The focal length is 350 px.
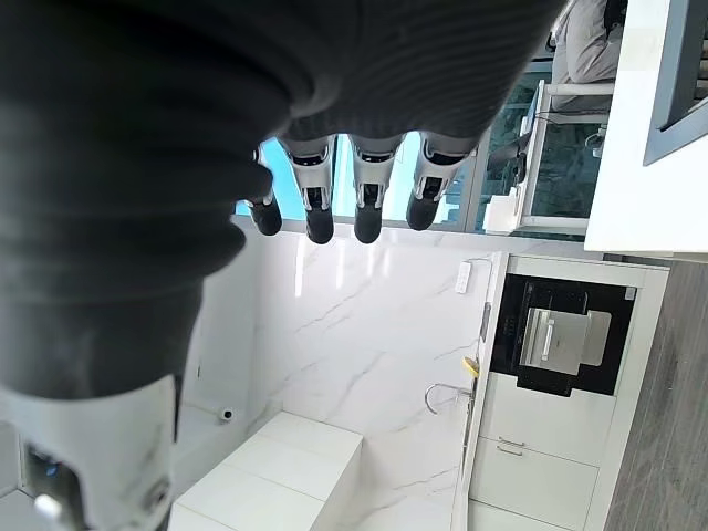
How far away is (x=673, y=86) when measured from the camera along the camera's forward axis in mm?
330

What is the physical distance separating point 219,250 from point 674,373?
2.111 m

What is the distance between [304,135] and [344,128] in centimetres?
1.2

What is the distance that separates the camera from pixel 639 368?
1.742 meters

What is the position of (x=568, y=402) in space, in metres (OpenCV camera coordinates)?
(1.231, 0.628, 1.866)

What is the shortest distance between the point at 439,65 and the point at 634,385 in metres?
2.315

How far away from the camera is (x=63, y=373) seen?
52 mm

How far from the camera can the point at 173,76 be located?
0.048 meters

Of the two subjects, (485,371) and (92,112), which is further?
(485,371)

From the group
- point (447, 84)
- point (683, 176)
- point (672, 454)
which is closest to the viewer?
point (447, 84)

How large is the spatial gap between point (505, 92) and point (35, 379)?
0.339 feet

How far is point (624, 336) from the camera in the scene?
174.9cm

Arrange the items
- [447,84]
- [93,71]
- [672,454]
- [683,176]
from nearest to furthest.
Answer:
1. [93,71]
2. [447,84]
3. [683,176]
4. [672,454]

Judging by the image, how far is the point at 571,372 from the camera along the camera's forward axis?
161.8cm

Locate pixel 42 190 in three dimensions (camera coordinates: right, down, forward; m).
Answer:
(-0.041, -0.013, 0.047)

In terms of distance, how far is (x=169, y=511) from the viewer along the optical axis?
0.240ft

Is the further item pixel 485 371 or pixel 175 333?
pixel 485 371

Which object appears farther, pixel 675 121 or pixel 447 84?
pixel 675 121

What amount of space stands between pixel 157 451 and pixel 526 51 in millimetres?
102

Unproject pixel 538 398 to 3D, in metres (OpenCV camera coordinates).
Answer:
(1.099, 0.627, 1.914)

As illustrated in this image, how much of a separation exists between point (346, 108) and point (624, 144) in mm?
555

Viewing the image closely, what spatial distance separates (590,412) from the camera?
1.834 meters

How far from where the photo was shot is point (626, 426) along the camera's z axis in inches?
70.22
